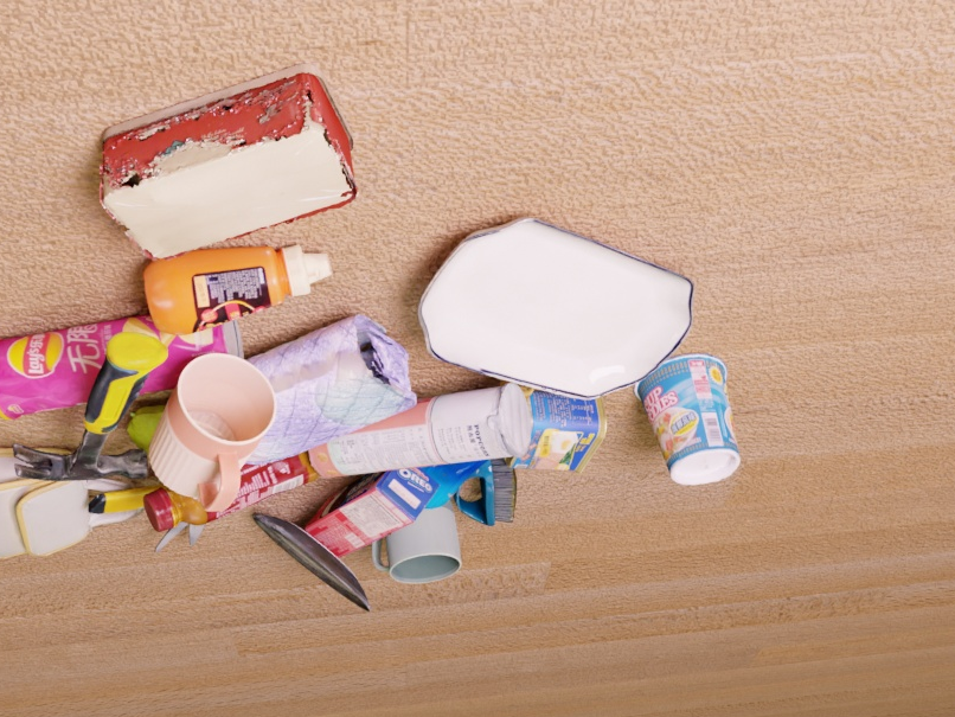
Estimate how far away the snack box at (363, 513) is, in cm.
118.6
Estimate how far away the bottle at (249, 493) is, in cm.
108.9
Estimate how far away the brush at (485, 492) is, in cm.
124.6
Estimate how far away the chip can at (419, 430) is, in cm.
106.1
